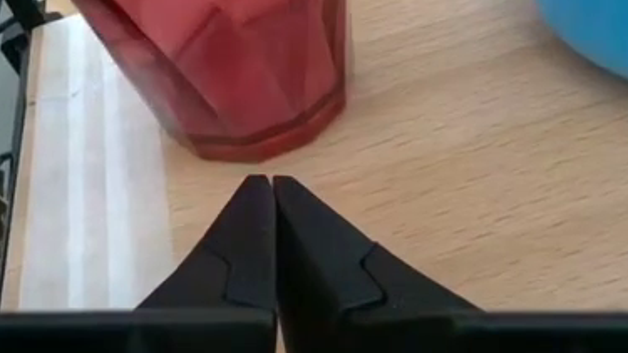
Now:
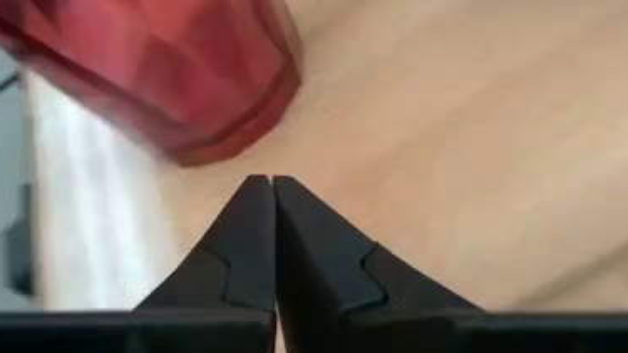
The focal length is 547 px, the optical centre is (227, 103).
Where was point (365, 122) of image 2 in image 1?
[421, 213]
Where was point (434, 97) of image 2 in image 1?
[502, 207]
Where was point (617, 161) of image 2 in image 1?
out of view
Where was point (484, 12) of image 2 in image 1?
[566, 131]
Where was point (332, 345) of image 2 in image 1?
on the gripper
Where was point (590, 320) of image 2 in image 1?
on the gripper
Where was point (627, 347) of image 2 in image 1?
on the gripper
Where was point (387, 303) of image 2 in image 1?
on the gripper
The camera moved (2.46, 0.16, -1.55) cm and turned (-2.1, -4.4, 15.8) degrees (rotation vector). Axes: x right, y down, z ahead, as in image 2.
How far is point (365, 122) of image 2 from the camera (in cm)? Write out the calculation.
In image 1: (421, 213)
Lens distortion: small
With the camera's turn undone = (421, 213) rotated by (2.1, 4.4, -15.8) degrees = (489, 132)
Parallax in x = 489 - 365 = 124 px
Pixels from centre = 489 - 227 = 262 px
Depth = (focal length * move right - pixels from centre * move ahead) / parallax = (547 * 2.46 - 262 * (-1.55)) / 124 = (1345.62 - (-406.1)) / 124 = 1751.72 / 124 = 14.1 cm
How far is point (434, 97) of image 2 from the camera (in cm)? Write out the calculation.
In image 1: (502, 207)
Lens distortion: small
With the camera's turn undone = (502, 207) rotated by (2.1, 4.4, -15.8) degrees = (571, 103)
Parallax in x = 571 - 434 = 137 px
Pixels from centre = 571 - 227 = 344 px
Depth = (focal length * move right - pixels from centre * move ahead) / parallax = (547 * 2.46 - 344 * (-1.55)) / 137 = (1345.62 - (-533.2)) / 137 = 1878.82 / 137 = 13.7 cm
